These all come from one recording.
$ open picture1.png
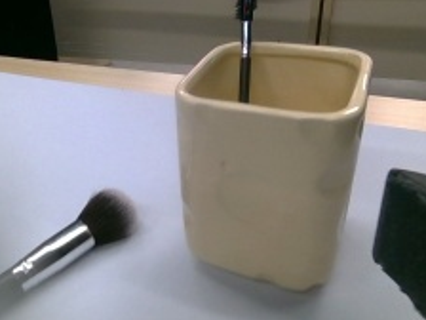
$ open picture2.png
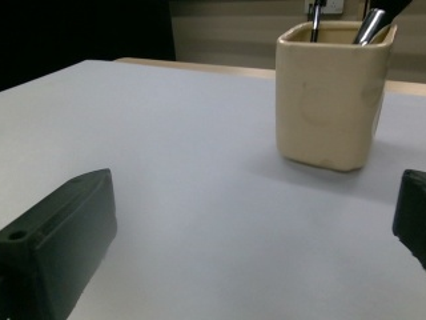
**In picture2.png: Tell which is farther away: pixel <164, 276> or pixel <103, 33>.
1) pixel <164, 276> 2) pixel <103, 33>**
2

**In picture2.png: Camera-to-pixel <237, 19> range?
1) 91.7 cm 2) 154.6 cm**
2

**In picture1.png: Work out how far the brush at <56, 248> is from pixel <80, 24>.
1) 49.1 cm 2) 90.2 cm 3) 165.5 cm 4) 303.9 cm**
3

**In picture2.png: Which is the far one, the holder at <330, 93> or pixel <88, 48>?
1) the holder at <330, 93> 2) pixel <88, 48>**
2

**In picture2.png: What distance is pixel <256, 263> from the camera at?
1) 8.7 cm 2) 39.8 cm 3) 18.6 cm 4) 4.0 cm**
3

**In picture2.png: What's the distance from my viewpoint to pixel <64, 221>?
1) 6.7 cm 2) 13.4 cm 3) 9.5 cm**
1

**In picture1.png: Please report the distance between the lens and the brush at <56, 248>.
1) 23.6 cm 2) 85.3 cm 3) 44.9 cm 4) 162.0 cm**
1

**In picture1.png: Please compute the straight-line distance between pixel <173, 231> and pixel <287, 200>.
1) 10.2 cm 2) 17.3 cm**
1

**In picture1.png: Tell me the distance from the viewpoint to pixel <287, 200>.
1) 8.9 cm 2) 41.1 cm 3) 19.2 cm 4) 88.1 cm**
3

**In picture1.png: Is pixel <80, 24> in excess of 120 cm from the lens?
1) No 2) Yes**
2

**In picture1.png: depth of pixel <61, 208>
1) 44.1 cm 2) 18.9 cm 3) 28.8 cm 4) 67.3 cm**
3

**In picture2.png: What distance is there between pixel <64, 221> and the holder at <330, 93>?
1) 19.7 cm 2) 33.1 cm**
1

